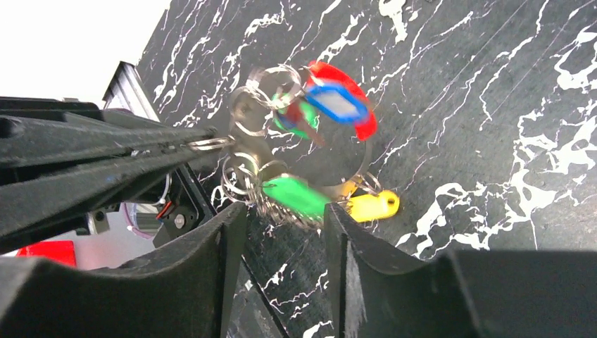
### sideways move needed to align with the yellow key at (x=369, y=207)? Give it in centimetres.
6.7 centimetres right.

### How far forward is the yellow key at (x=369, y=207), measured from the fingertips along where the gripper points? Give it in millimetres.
57 millimetres.

